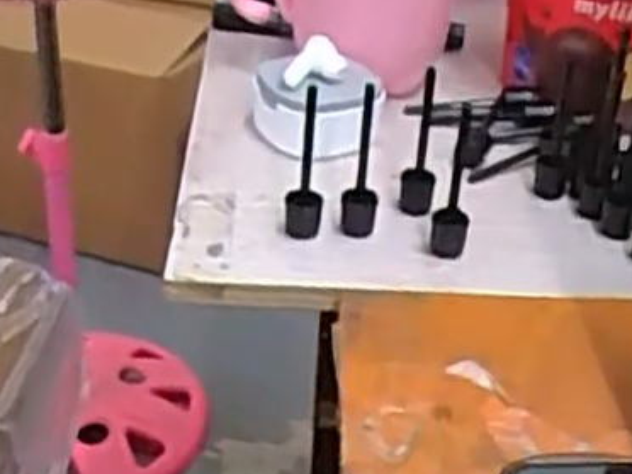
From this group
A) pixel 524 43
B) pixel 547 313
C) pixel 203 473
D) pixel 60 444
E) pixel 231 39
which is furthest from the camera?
pixel 203 473

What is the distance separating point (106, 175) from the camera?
1.63 m

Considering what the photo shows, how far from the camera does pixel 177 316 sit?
1.62 meters

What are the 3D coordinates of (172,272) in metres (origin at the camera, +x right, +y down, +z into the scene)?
(-0.053, 0.013, 0.450)

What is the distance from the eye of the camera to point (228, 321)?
5.174ft

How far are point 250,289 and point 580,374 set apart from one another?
0.412 feet

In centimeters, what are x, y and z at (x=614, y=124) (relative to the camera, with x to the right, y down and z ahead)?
(13.3, -5.0, 52.4)

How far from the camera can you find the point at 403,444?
37.2cm

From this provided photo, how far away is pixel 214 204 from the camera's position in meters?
0.49

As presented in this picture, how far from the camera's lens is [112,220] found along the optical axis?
1.65 metres

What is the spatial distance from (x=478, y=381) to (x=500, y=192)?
142 mm

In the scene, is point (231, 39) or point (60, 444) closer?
point (231, 39)

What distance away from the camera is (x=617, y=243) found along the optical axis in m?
0.48

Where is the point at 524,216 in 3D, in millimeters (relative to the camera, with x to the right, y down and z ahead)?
(89, -9, 508)

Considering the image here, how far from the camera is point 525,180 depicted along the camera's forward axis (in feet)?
1.70

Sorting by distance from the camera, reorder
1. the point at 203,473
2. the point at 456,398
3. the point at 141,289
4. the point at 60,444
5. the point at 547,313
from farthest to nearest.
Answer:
the point at 141,289
the point at 203,473
the point at 60,444
the point at 547,313
the point at 456,398

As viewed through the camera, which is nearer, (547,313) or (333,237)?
(547,313)

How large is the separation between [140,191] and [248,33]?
3.252 ft

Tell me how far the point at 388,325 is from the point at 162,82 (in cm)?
112.1

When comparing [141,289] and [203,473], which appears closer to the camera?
[203,473]

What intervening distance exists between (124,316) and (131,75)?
34.3cm

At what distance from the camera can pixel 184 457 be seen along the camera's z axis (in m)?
1.36

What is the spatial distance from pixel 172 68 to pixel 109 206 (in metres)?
0.27
